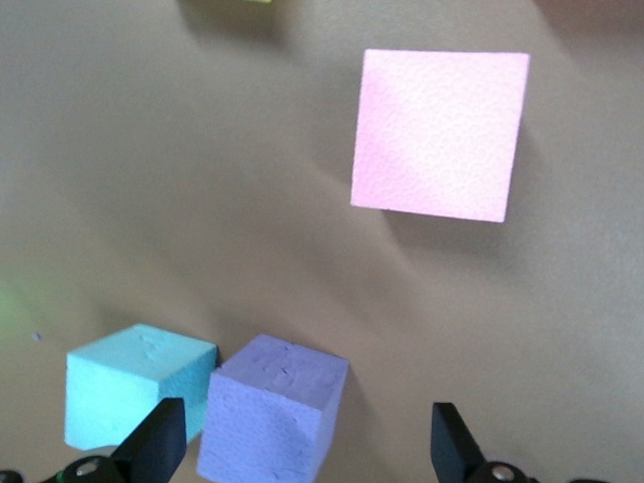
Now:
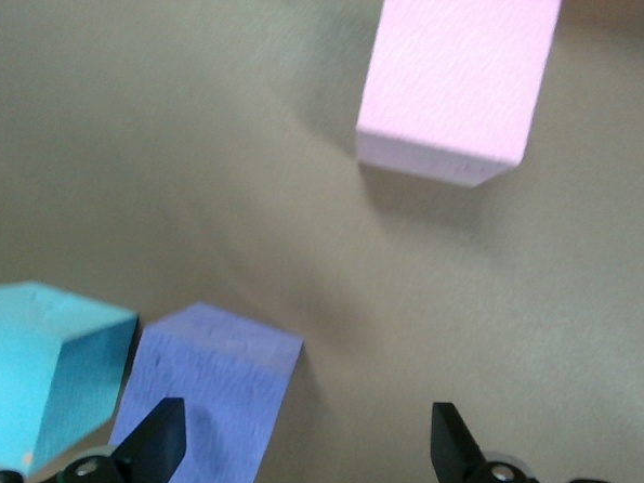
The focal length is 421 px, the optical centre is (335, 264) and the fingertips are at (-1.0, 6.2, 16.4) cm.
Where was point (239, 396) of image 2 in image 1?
[286, 424]
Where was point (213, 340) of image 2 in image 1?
[265, 377]
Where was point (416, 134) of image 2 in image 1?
[403, 204]
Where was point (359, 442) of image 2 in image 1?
[406, 445]
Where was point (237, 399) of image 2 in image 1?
[285, 426]
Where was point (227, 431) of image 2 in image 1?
[281, 450]
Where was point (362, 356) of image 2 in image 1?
[401, 373]
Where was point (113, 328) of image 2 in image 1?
[197, 361]
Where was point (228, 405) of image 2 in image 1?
[279, 430]
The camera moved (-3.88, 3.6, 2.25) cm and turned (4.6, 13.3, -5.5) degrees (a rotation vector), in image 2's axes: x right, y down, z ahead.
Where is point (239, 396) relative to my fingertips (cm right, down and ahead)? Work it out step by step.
Same point in image 1: (286, 424)
Lens distortion: small
With the camera's turn undone = (286, 424) rotated by (-4.6, -13.3, 5.5) degrees = (160, 465)
Parallax in x = 160 - 239 = -79 px
Pixels from centre = 160 - 335 = -175 px
Depth = (focal length * move right - pixels from centre * move ahead) / parallax = (421 * (-3.88) - (-175) * 2.25) / (-79) = (-1633.48 - (-393.75)) / (-79) = -1239.73 / (-79) = 15.7 cm
Right of the camera = (x - centre x) * depth / focal length = (239 - 335) * 15.7 / 421 = -3.6 cm
Down from the camera = (y - centre y) * depth / focal length = (396 - 264) * 15.7 / 421 = 4.9 cm
Offset = (right, down, depth) - fingertips = (-3.6, 4.9, 15.7) - (-1.0, 6.2, 16.4) = (-2.6, -1.3, -0.7) cm
Between the fingers? maybe
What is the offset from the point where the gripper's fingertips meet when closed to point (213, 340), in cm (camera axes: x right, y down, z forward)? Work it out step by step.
Same point in image 1: (265, 377)
Lens distortion: small
With the camera's turn undone = (265, 377) rotated by (-4.6, -13.3, 5.5) degrees = (142, 411)
Parallax in x = 142 - 213 = -71 px
Pixels from centre = 142 - 335 = -193 px
Depth = (focal length * move right - pixels from centre * move ahead) / parallax = (421 * (-3.88) - (-193) * 2.25) / (-71) = (-1633.48 - (-434.25)) / (-71) = -1199.23 / (-71) = 16.9 cm
Right of the camera = (x - centre x) * depth / focal length = (213 - 335) * 16.9 / 421 = -4.9 cm
Down from the camera = (y - centre y) * depth / focal length = (340 - 264) * 16.9 / 421 = 3.1 cm
Offset = (right, down, depth) - fingertips = (-4.9, 3.1, 16.9) - (-1.0, 6.2, 16.4) = (-3.9, -3.1, 0.5) cm
Between the fingers? no
